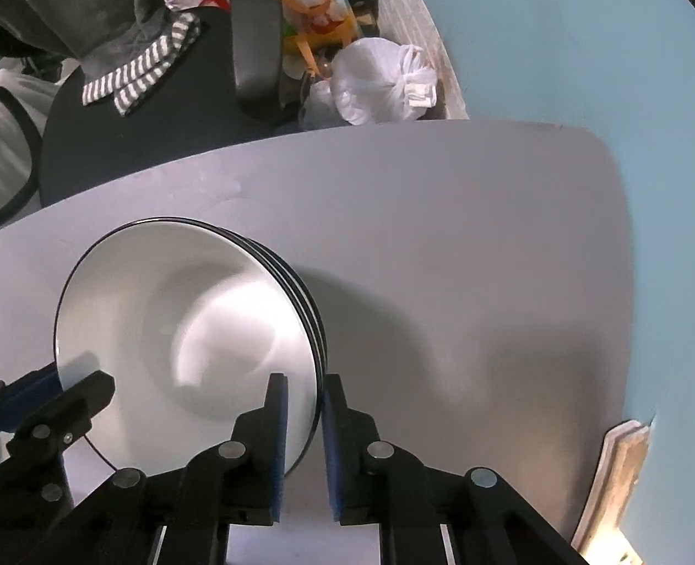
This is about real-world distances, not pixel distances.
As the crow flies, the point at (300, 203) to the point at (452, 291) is 10.4 cm.
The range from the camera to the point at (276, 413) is 9.0 cm.
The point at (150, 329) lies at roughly 13.6 cm from the camera.
